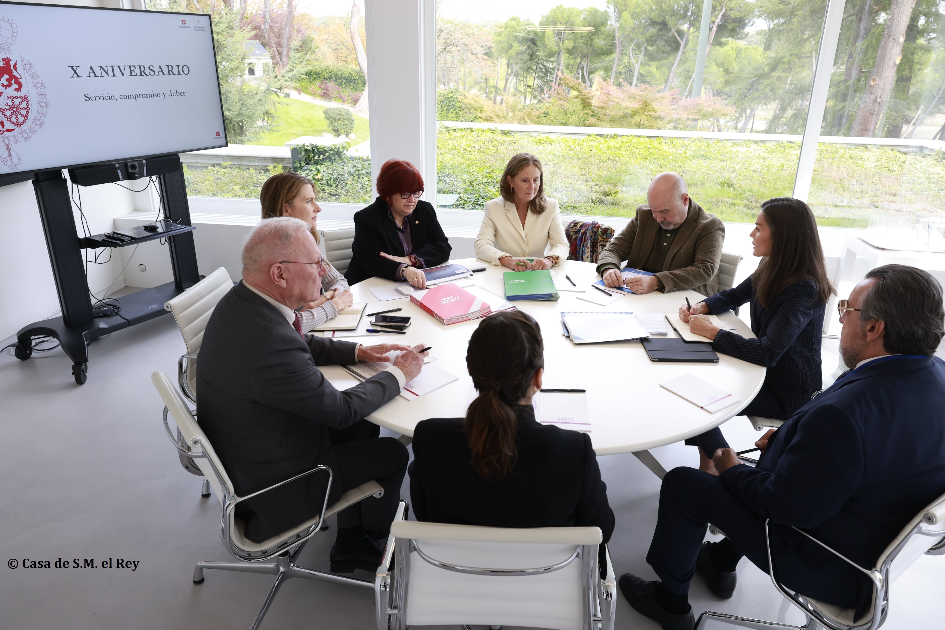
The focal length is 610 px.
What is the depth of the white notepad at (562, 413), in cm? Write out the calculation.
Endpoints: (533, 409), (588, 409)
Actual size ~ 17.9 cm
Size in pixels = 588 - 533 = 55 px
Depth = focal length * actual size / size in pixels = 610 * 17.9 / 55 = 198.5 cm
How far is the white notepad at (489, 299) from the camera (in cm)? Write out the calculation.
Endpoints: (465, 288), (509, 309)
Actual size ~ 23.7 cm
Size in pixels = sqrt((509 - 465)**2 + (309 - 288)**2) = 49 px
Depth = focal length * actual size / size in pixels = 610 * 23.7 / 49 = 295.0 cm
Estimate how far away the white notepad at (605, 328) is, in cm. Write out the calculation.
Endpoints: (565, 327), (644, 328)
Actual size ~ 33.7 cm
Size in pixels = sqrt((644 - 565)**2 + (328 - 327)**2) = 79 px
Depth = focal length * actual size / size in pixels = 610 * 33.7 / 79 = 260.2 cm
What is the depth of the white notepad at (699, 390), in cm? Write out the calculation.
Endpoints: (660, 385), (739, 399)
Actual size ~ 28.2 cm
Size in pixels = sqrt((739 - 660)**2 + (399 - 385)**2) = 80 px
Depth = focal length * actual size / size in pixels = 610 * 28.2 / 80 = 215.0 cm
